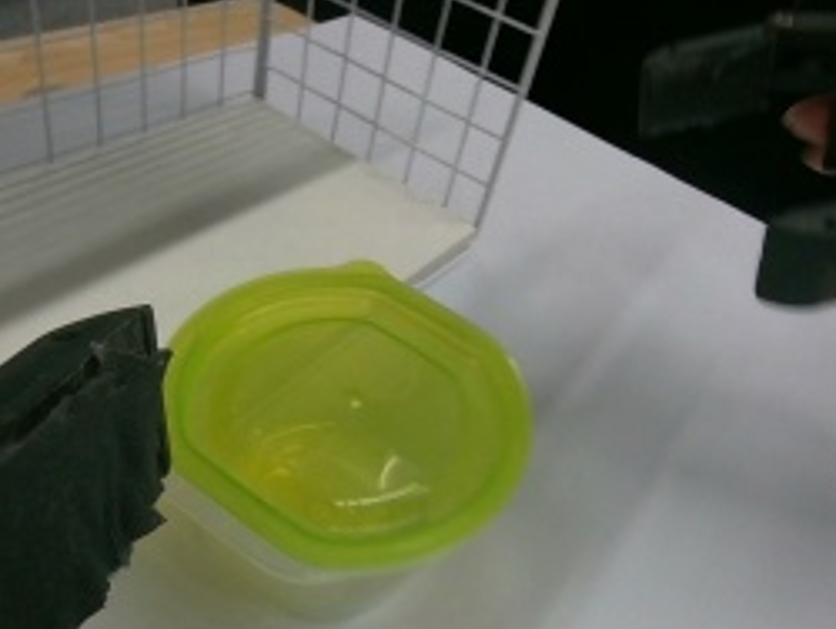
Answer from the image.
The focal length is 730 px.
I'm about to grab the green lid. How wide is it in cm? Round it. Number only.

10

